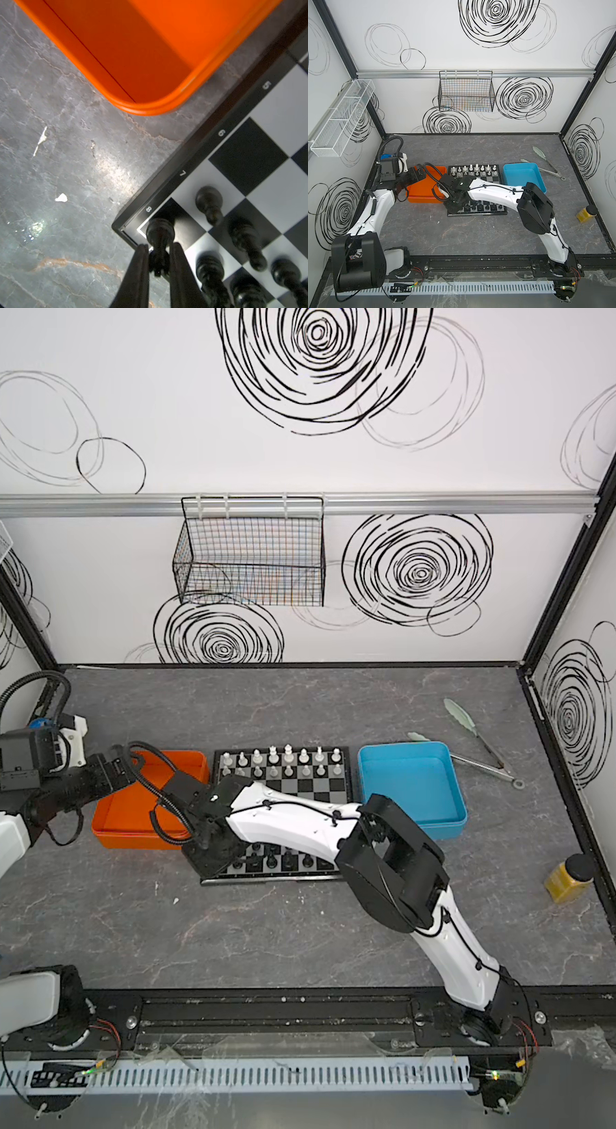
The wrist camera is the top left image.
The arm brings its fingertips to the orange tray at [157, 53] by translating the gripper 0.1 centimeters right, 9.1 centimeters up and 5.7 centimeters forward.
